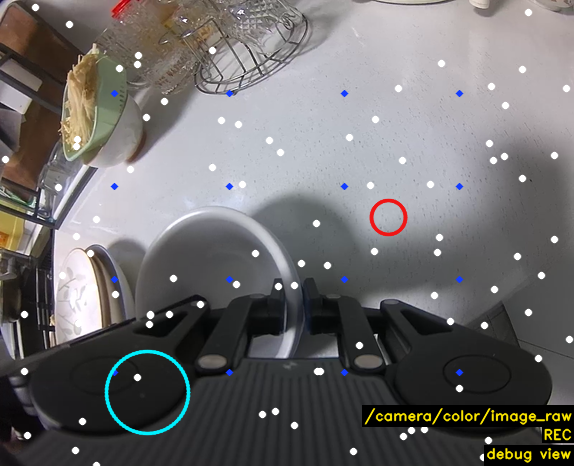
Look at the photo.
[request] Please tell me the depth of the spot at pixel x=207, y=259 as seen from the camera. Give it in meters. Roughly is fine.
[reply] The z-distance from the camera to the spot at pixel x=207, y=259 is 0.17 m.
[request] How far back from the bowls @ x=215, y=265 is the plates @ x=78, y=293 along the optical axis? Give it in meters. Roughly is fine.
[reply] In this image, the plates @ x=78, y=293 is behind the bowls @ x=215, y=265 by roughly 0.09 m.
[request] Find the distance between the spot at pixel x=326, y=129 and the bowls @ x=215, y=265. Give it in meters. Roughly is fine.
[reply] A string stretched from the spot at pixel x=326, y=129 to the bowls @ x=215, y=265 would measure 0.14 m.
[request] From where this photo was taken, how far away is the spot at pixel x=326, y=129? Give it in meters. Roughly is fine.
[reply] The distance between the lens and the spot at pixel x=326, y=129 is 0.21 m.
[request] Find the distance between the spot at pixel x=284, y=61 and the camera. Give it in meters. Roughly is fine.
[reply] Seen from the camera, the spot at pixel x=284, y=61 lies at a depth of 0.25 m.
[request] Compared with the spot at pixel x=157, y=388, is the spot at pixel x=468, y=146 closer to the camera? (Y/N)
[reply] N.
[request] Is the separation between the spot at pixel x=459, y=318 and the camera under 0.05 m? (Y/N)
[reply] N.
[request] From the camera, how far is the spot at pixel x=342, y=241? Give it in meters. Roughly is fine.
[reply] In camera coordinates, the spot at pixel x=342, y=241 has a depth of 0.18 m.
